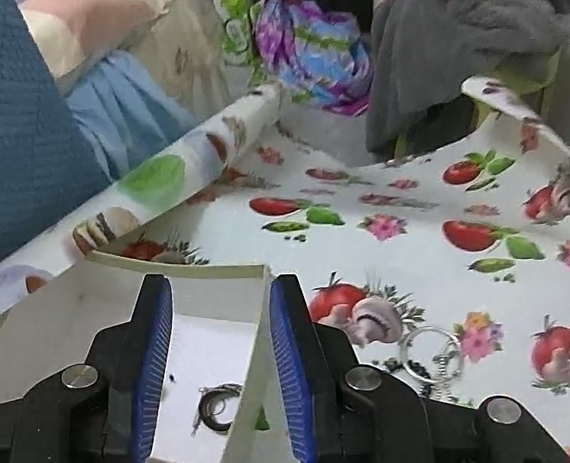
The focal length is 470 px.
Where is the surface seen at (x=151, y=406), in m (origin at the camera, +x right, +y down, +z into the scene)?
(-0.024, 0.034, 0.082)

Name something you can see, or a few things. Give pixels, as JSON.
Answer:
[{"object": "metal ring", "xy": [429, 338]}]

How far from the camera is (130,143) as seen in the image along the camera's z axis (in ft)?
2.24

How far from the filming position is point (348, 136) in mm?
1275

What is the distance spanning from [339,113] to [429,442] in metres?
1.34

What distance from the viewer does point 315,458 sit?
73 millimetres

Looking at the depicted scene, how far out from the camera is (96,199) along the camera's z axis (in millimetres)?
483

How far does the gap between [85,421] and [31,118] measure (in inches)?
19.48

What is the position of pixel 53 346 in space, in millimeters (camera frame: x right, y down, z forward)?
(-248, 134, 463)

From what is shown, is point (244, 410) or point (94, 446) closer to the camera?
point (94, 446)

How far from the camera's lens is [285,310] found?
111 millimetres

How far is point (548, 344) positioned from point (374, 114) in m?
0.74

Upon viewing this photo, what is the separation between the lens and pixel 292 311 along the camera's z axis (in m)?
0.11

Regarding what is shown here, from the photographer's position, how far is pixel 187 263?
53.6 cm

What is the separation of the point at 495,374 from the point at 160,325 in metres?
0.42

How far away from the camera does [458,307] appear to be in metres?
0.47

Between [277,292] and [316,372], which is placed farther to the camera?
[277,292]

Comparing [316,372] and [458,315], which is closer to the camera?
[316,372]
